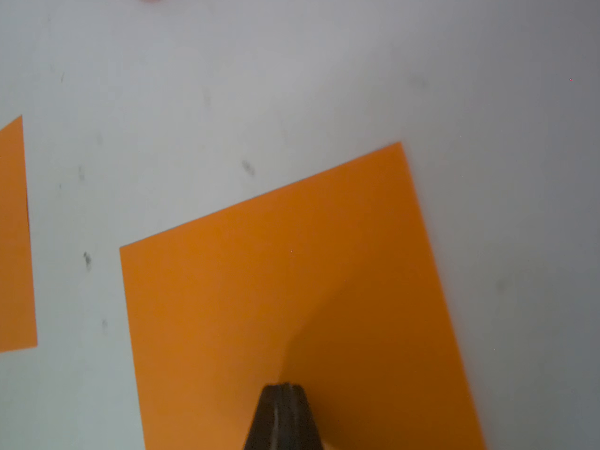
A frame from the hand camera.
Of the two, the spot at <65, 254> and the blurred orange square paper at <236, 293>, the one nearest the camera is the blurred orange square paper at <236, 293>.
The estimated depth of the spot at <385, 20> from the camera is 9 centimetres.
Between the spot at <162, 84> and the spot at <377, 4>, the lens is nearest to the spot at <377, 4>.
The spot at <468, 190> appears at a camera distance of 8 centimetres.
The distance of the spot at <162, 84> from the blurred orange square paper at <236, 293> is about 8 centimetres.
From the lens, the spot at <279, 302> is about 10 centimetres away.
